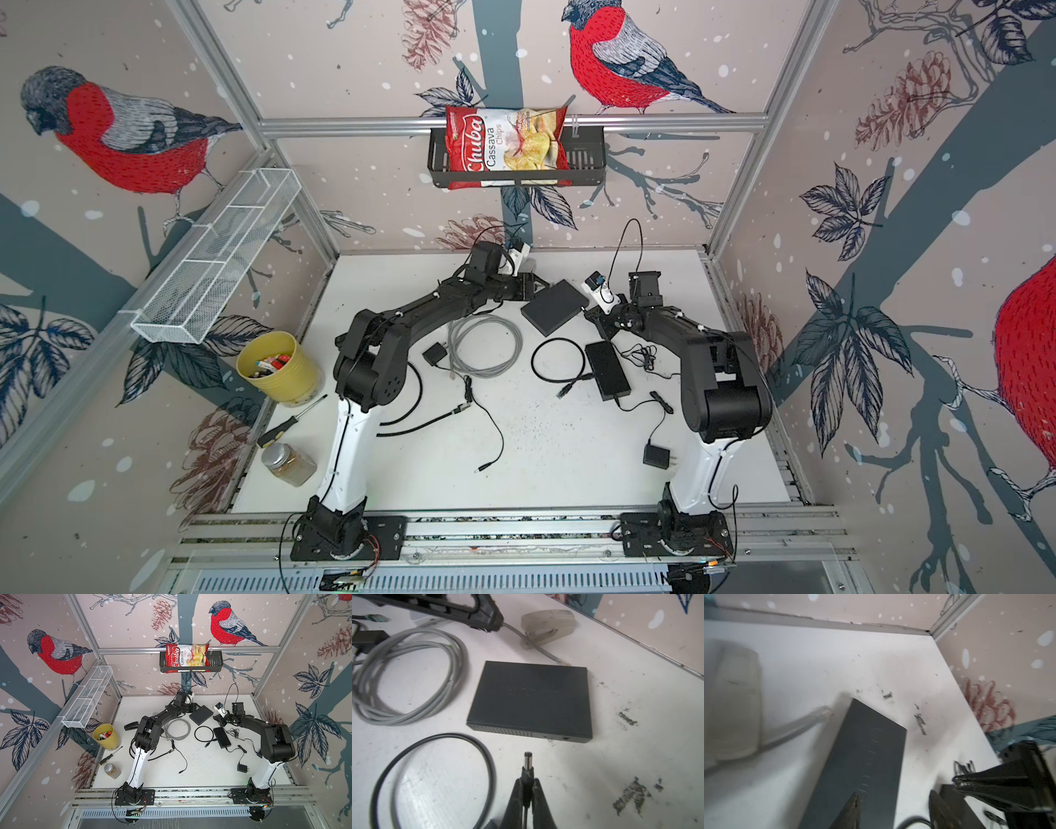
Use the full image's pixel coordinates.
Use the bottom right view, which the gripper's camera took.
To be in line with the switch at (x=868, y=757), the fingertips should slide 3 centimetres left.
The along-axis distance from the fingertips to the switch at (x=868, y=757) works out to 8 centimetres.
